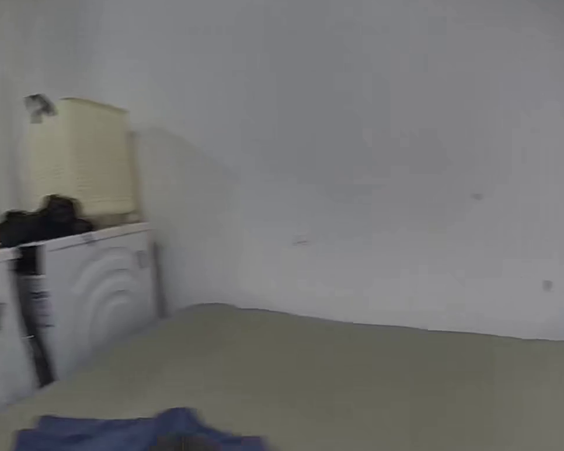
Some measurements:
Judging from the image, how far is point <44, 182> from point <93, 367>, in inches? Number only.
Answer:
28.0
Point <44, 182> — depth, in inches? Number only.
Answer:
38.1
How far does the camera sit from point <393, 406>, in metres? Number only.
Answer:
0.608
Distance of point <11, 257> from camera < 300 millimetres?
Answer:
No
